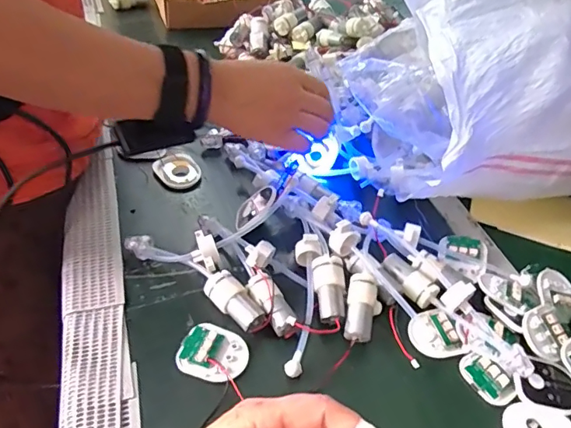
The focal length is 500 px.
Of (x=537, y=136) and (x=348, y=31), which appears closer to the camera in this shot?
(x=537, y=136)

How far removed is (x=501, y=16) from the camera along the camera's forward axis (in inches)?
21.03

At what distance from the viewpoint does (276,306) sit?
0.450 m

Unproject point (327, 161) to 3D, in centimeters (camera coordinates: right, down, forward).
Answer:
(5.3, -6.5, 61.6)

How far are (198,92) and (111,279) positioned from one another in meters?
0.201

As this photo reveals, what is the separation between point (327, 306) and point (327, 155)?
0.741 ft

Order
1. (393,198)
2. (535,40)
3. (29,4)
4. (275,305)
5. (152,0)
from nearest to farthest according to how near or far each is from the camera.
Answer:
(29,4) → (275,305) → (535,40) → (393,198) → (152,0)

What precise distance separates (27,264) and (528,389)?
485 mm

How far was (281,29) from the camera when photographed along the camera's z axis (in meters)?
0.766

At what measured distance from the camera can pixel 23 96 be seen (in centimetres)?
37.0

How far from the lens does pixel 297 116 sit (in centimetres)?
46.5

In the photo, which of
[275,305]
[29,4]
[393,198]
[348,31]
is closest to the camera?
[29,4]

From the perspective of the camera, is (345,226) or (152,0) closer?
(345,226)

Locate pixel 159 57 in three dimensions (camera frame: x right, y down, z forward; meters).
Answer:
(-0.101, -0.126, 0.403)

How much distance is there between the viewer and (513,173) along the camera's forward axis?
53.8 centimetres

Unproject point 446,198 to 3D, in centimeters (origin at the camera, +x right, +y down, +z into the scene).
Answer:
(18.9, -1.9, 57.6)

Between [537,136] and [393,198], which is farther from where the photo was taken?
[393,198]

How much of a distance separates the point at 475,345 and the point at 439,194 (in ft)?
0.588

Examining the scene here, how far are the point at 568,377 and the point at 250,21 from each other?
0.634 metres

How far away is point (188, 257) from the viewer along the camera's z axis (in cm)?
49.1

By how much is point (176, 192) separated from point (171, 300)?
0.155 m

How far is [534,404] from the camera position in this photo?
0.407 m

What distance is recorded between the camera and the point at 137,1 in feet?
2.990
